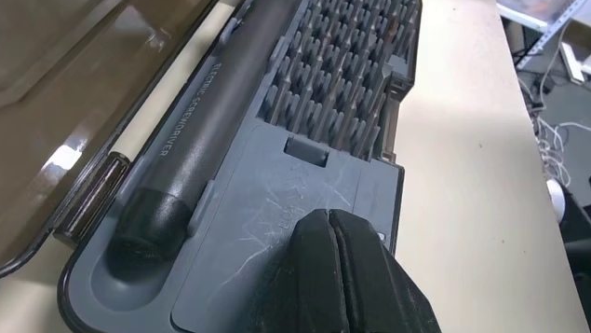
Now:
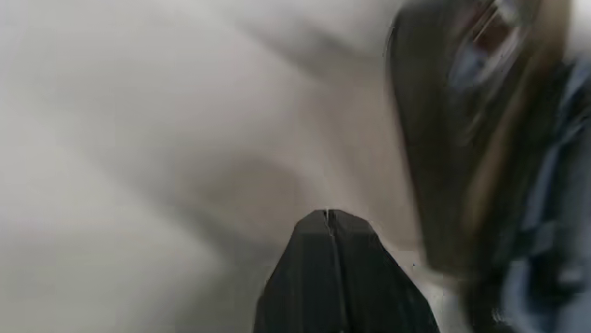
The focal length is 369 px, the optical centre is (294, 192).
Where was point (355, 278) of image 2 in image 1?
on the gripper
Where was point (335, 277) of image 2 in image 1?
on the gripper
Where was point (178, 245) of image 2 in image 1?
out of view
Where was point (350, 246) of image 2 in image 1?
on the gripper
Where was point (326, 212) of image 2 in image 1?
on the gripper
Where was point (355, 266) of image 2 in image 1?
on the gripper
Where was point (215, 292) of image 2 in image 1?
out of view
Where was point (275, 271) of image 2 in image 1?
on the gripper
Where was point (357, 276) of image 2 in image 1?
on the gripper
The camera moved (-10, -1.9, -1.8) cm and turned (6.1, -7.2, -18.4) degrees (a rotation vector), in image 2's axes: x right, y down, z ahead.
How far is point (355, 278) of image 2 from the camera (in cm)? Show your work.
Match in image 1: it moves with the camera, so can't triangulate
Estimated depth ≈ 6.6 cm
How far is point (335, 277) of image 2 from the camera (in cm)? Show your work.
Match in image 1: it moves with the camera, so can't triangulate
Estimated depth ≈ 6.5 cm
